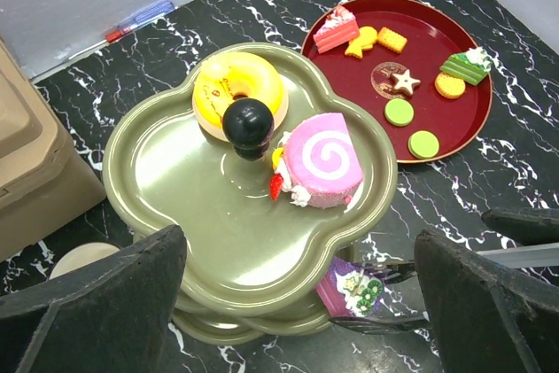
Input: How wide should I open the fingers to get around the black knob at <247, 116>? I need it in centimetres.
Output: The black knob at <247, 116>: about 2.7 cm.
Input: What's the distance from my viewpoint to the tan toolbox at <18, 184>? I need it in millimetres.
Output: 327 mm or so.
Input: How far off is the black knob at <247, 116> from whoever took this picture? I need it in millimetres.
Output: Looks like 209 mm.
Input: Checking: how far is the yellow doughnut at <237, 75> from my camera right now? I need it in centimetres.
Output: About 27.1 cm from the camera.
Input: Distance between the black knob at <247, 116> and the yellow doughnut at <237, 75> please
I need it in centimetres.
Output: Close to 7.6 cm.
